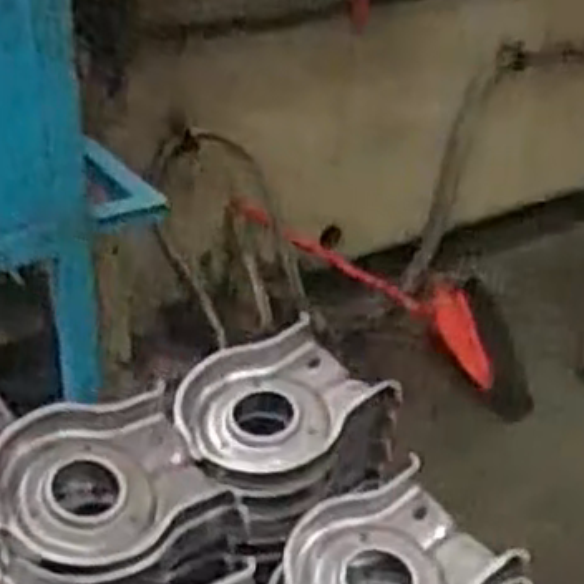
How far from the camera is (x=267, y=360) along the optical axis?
732 millimetres

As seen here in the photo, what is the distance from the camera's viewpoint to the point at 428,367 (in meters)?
2.30

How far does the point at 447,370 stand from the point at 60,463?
68.22 inches

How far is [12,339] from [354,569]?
1428 mm

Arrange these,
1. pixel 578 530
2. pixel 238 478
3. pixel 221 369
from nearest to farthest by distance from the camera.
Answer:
pixel 238 478 → pixel 221 369 → pixel 578 530

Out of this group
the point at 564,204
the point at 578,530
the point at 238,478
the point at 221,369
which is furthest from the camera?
the point at 564,204

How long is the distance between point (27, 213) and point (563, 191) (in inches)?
64.94

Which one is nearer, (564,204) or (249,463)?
(249,463)

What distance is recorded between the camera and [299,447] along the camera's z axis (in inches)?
26.34

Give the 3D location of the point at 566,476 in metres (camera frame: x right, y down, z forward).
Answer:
(0.532, 0.358, 2.202)

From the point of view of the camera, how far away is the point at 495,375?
2.27 m

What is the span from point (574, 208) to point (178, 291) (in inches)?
39.83

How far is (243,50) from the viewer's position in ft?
8.28

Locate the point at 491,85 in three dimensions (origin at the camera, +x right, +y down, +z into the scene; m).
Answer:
(0.429, -0.439, 2.515)

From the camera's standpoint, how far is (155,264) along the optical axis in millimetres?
2135

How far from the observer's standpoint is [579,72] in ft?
8.12

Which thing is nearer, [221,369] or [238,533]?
[238,533]

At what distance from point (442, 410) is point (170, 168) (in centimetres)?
71.4

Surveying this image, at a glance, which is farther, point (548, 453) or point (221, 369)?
point (548, 453)

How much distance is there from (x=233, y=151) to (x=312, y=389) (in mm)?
1490

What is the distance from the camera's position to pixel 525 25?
240.5cm

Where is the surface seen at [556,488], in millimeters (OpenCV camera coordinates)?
(513, 381, 2203)

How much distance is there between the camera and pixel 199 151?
7.026 ft
